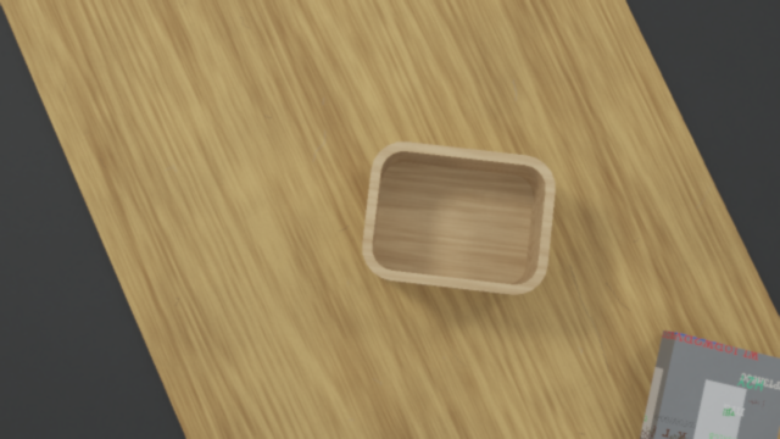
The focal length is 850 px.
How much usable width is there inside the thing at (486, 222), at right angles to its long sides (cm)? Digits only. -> 4.6
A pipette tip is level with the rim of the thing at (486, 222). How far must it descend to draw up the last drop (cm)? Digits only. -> 2.9
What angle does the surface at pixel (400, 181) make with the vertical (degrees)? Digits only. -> 90
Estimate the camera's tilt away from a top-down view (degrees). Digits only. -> 4
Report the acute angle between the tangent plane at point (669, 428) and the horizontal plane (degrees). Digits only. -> 17
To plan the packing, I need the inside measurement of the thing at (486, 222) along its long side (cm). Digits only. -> 6.3
